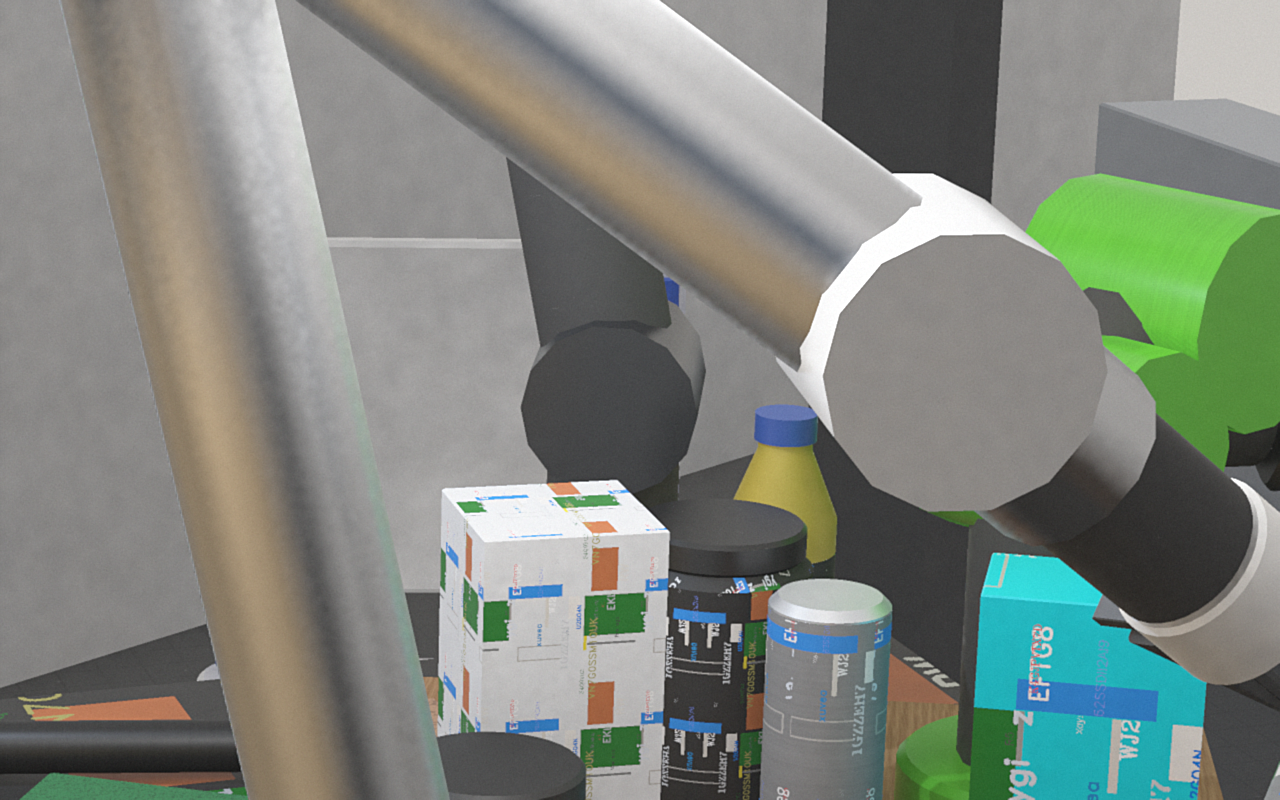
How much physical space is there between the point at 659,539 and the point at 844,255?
0.35 metres

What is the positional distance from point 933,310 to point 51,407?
3.47m

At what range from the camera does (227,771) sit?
1.59 m

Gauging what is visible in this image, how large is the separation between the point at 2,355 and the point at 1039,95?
239.3 cm

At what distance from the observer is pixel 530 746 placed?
4.202 ft

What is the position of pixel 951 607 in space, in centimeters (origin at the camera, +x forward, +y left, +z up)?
(361.1, -33.0, -22.0)

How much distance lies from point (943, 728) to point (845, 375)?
661 millimetres

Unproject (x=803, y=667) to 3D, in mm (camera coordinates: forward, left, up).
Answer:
(1440, -69, -113)

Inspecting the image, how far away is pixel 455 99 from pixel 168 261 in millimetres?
102

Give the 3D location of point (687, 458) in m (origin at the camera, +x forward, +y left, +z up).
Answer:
(5.415, -0.076, -0.093)

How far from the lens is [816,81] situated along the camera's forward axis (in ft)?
18.05

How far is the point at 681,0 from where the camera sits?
5187 mm

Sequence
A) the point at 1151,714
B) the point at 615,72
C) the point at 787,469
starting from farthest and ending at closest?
the point at 787,469 > the point at 1151,714 > the point at 615,72

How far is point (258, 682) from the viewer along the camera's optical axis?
1053 millimetres

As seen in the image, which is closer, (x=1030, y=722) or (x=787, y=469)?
(x=1030, y=722)

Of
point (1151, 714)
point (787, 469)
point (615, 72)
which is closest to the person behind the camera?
point (615, 72)

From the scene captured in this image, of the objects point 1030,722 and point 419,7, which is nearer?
point 419,7

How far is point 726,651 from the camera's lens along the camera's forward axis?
4.882 feet

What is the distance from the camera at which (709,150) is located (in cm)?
97.0

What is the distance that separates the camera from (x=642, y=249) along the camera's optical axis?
3.258ft

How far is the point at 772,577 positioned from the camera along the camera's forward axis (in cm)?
149.2

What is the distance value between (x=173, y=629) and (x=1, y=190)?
0.70 meters
